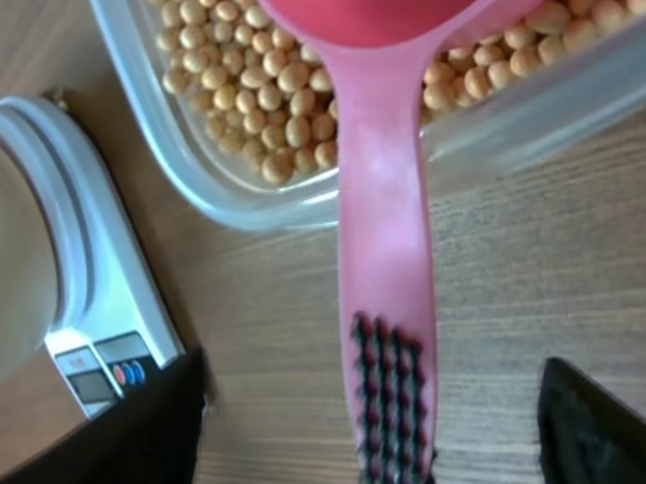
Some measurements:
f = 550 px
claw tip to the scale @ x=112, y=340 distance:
279 millimeters.
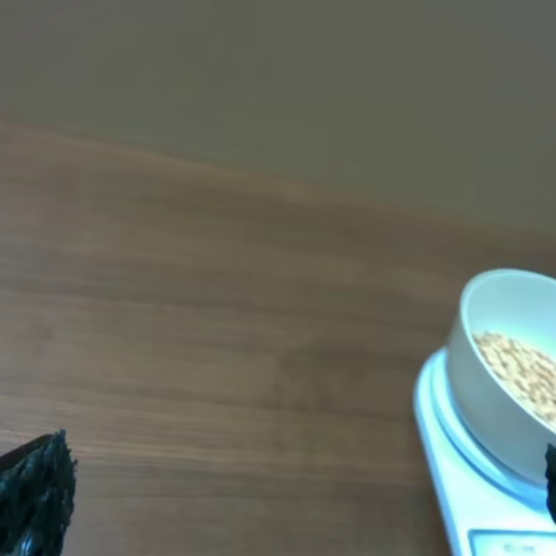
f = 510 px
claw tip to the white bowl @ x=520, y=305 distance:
342 millimeters.
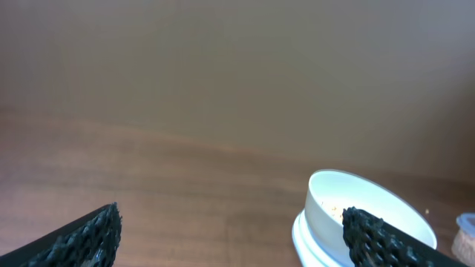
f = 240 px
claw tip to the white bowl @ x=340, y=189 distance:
362 millimeters.
